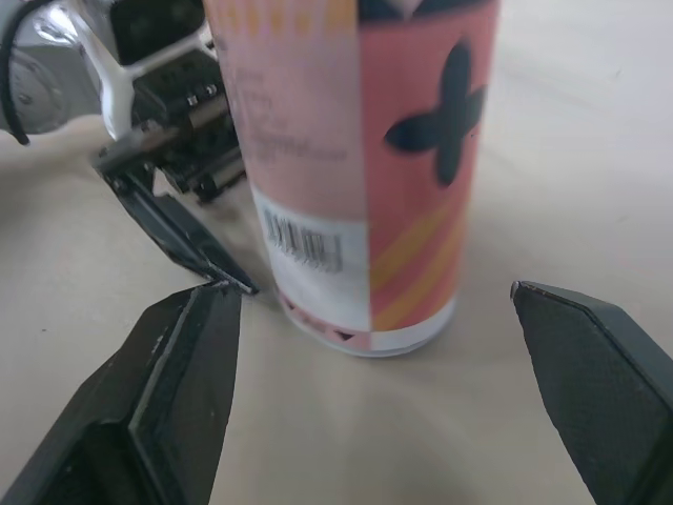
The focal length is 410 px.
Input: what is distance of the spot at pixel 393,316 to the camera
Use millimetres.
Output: 121 millimetres from the camera.
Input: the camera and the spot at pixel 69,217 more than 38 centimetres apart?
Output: no
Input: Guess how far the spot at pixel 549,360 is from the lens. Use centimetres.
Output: It's roughly 8.6 centimetres from the lens.
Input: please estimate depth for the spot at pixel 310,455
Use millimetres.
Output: Roughly 112 millimetres.
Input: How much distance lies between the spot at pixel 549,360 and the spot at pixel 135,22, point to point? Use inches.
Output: Straight line: 7.4 inches.
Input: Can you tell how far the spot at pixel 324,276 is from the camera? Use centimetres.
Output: Its depth is about 11.3 centimetres.
